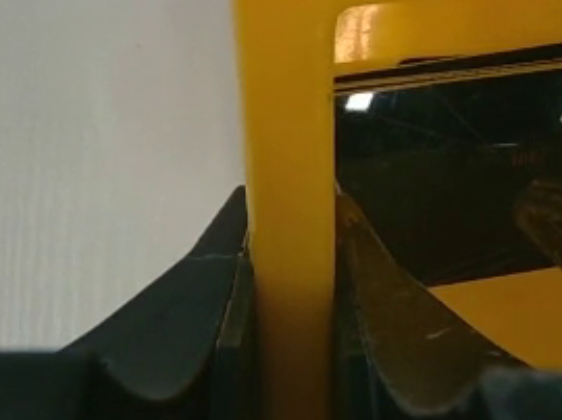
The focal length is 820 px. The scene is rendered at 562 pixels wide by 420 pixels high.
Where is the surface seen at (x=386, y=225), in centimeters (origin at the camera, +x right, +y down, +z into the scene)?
(2.3, 0.3, 18.5)

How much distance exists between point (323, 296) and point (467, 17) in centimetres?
8.8

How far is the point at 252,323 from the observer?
10.1 centimetres

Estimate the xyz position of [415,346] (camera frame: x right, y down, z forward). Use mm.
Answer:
(13, 13, 83)

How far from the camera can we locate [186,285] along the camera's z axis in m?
0.10

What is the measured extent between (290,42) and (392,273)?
33 millimetres

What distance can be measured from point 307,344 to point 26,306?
12.8cm

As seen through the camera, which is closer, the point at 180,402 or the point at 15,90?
the point at 180,402

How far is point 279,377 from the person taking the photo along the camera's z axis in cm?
11.2

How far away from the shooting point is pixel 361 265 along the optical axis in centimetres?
10.7

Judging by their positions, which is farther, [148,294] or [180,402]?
[148,294]

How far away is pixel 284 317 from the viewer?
108 mm

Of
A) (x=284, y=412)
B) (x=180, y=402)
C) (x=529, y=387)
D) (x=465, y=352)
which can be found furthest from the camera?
(x=284, y=412)

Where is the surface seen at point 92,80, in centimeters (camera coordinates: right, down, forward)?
(-5.2, -3.6, 22.0)

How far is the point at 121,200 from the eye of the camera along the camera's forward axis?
22.3 cm

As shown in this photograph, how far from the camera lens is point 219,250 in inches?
4.44

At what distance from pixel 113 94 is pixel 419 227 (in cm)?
9.2

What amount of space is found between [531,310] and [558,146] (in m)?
0.04

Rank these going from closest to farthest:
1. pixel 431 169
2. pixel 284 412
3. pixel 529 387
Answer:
1. pixel 529 387
2. pixel 284 412
3. pixel 431 169

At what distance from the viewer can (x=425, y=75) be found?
0.559 ft

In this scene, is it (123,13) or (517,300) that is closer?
(517,300)

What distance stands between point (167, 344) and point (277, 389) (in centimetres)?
3.3

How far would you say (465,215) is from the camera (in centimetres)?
18.8
